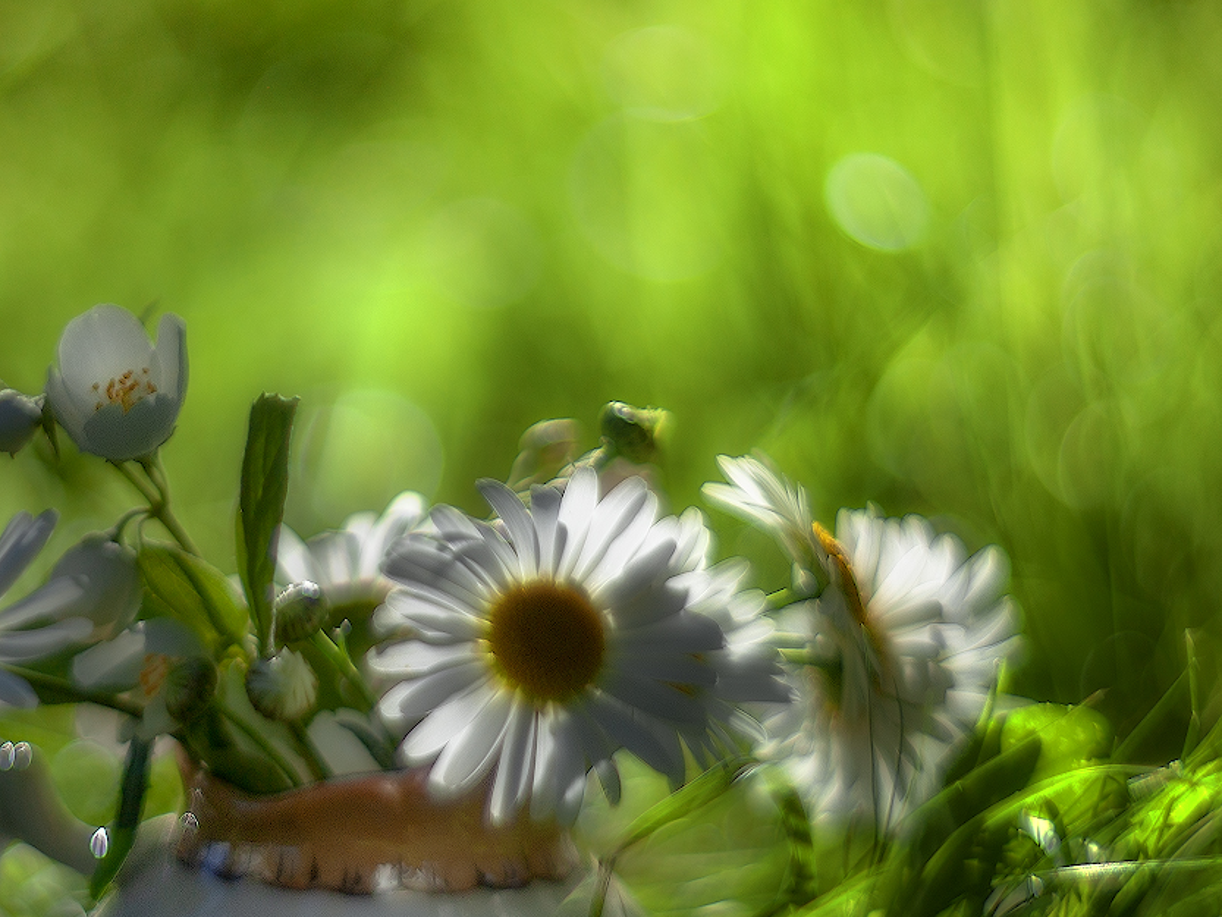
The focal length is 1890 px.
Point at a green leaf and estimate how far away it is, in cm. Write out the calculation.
Position in the image: (264, 503)
Edge pixels: (264, 656), (272, 395)
Size in the image = √((272 - 264)² + (656 - 395)²) = 261 px
Real size ≈ 3.4 cm
Depth = focal length × real size / size in the image = 1890 × 3.4 / 261 = 24.6 cm
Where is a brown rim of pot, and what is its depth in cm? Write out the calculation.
Position in the image: (366, 838)
Edge pixels: (182, 823), (572, 854)
Size in the image = √((572 - 182)² + (854 - 823)²) = 391 px
Real size ≈ 5.0 cm
Depth = focal length × real size / size in the image = 1890 × 5.0 / 391 = 24.2 cm
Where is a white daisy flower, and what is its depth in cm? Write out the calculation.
Position in the image: (552, 647)
Edge pixels: (379, 655), (763, 650)
Size in the image = √((763 - 379)² + (655 - 650)²) = 384 px
Real size ≈ 4.6 cm
Depth = focal length × real size / size in the image = 1890 × 4.6 / 384 = 22.6 cm
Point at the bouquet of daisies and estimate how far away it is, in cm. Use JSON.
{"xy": [393, 612], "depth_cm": 22.7}
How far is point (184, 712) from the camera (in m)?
0.235
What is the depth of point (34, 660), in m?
0.240
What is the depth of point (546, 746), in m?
0.225
